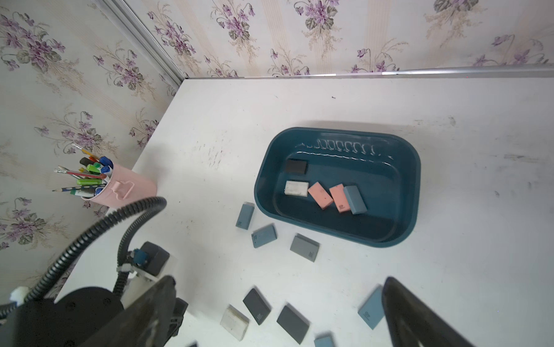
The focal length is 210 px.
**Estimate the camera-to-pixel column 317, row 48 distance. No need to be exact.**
Looks like 19 in.

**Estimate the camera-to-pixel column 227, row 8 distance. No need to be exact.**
Looks like 19 in.

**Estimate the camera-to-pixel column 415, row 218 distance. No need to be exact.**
Looks like 11 in.

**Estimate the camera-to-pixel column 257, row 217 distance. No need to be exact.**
Looks like 16 in.

